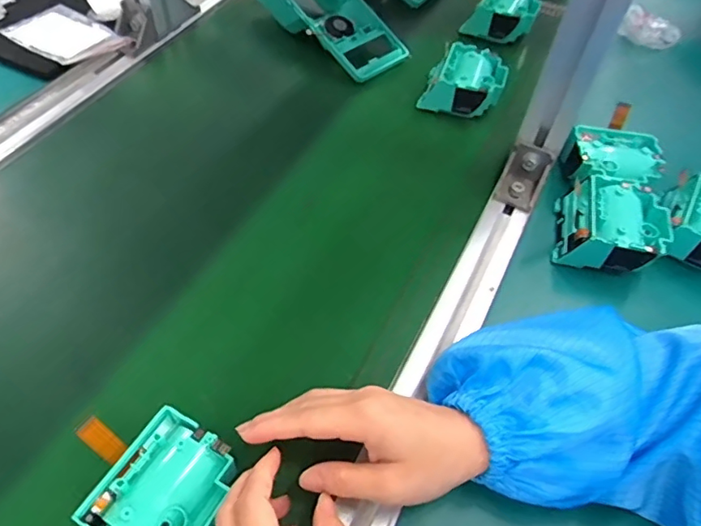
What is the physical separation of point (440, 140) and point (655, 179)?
0.20 metres

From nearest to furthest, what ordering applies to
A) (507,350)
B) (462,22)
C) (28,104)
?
(507,350) < (28,104) < (462,22)

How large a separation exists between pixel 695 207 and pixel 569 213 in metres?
0.10

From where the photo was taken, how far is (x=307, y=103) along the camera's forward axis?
1.938ft

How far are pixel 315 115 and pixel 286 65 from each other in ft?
0.25

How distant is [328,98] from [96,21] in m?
0.28

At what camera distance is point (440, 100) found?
0.56 metres

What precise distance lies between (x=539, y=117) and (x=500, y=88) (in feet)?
0.26

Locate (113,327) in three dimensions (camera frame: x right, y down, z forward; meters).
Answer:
(-0.325, 0.088, 0.742)

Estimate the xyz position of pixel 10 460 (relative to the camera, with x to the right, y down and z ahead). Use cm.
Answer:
(-45.4, 26.4, 72.6)

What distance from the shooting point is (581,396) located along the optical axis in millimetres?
307

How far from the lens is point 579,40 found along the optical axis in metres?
0.43

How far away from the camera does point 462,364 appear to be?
1.126 ft

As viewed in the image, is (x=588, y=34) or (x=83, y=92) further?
(x=83, y=92)

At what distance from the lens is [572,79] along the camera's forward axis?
45.7 cm

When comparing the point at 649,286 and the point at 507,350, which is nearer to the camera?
the point at 507,350

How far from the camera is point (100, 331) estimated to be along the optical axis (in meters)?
0.74

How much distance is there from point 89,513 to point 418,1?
660 mm

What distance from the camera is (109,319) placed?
74.1 centimetres

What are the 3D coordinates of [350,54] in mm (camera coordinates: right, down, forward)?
(0, -229, 597)

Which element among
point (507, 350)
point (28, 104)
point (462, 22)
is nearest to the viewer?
point (507, 350)

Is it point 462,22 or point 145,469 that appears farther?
point 462,22

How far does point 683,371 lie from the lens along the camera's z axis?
31.7cm
